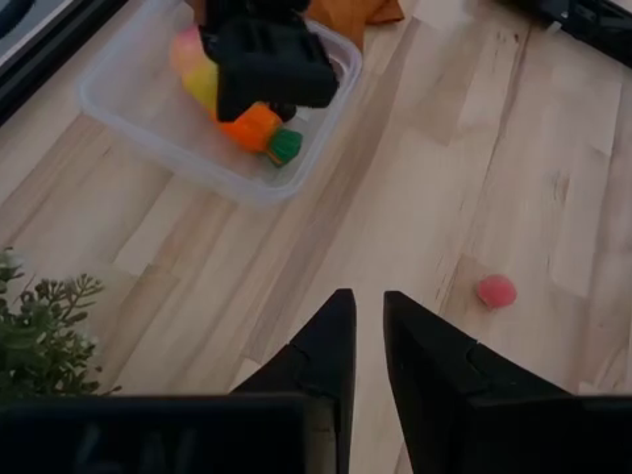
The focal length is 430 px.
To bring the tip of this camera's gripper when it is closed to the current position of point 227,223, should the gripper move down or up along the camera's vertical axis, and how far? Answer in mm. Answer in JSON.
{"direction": "up", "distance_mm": 31}

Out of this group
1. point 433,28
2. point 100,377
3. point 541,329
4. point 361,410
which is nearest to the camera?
point 100,377

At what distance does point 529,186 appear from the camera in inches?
16.95

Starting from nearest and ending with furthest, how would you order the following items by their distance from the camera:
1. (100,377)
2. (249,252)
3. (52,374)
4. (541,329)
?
(52,374) < (100,377) < (249,252) < (541,329)

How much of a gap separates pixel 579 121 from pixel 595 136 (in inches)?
0.97

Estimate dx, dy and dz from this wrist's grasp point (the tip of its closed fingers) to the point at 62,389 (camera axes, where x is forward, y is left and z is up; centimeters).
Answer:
(7.8, 12.4, -4.6)

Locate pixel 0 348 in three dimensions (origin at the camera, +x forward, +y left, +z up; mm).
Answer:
(160, 117, -41)

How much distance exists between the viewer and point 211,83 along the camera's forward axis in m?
0.350

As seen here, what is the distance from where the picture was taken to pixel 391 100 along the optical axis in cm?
43.4

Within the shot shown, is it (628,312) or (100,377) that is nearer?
(100,377)

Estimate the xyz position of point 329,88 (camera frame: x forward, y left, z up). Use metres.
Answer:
(0.208, -0.007, 0.072)

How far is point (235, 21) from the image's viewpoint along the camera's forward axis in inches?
7.52

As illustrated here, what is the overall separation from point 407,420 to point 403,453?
25.9 cm

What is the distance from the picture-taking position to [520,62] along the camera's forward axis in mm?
498

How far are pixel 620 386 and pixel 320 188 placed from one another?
12.70 inches

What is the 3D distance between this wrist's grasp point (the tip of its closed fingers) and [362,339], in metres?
0.235

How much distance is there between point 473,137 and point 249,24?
0.314 meters

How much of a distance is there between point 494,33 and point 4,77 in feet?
1.654

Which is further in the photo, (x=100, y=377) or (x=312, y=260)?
(x=312, y=260)

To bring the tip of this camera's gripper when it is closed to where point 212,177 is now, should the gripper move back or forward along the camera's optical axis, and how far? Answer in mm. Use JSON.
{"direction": "forward", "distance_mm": 184}

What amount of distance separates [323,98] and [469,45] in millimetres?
363

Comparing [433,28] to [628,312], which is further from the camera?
[433,28]

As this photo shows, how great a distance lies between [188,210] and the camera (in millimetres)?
345

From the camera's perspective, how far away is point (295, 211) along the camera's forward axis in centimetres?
36.4

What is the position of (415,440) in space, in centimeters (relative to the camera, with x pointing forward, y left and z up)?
(8.1, -1.9, -3.9)

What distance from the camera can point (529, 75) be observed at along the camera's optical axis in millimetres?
494

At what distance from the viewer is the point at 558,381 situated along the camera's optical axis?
1.170 feet
